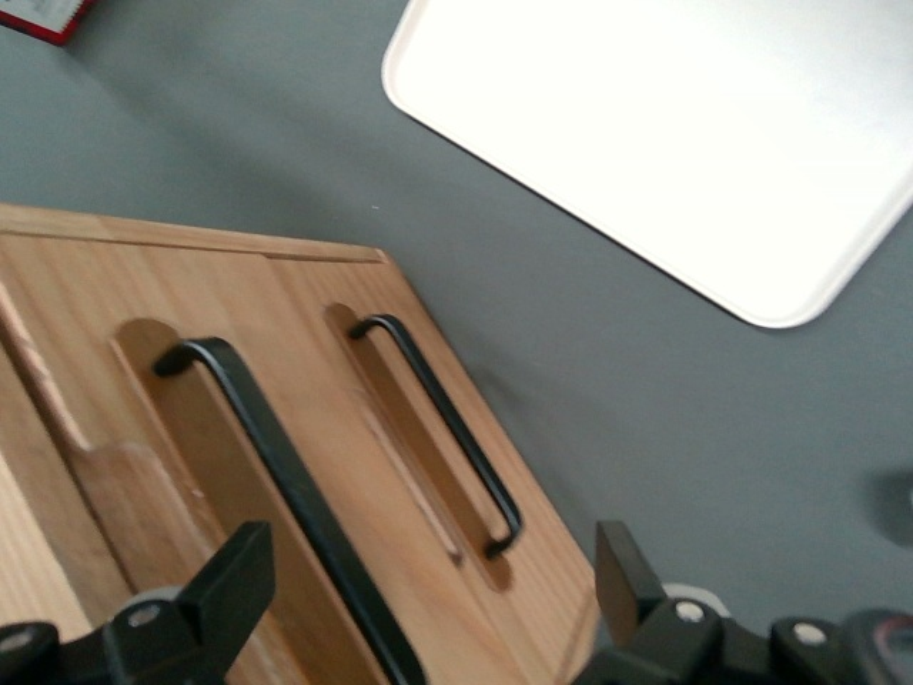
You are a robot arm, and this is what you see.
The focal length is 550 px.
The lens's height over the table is 17 in.
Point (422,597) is 8 in above the table.
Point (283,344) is 8 in above the table.
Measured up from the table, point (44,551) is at 13 in.
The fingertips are 12 in off the table.
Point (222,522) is 11 in above the table.
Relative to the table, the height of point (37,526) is 13 in.
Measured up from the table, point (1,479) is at 13 in.
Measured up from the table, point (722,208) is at 0 in.
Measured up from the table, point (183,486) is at 12 in.
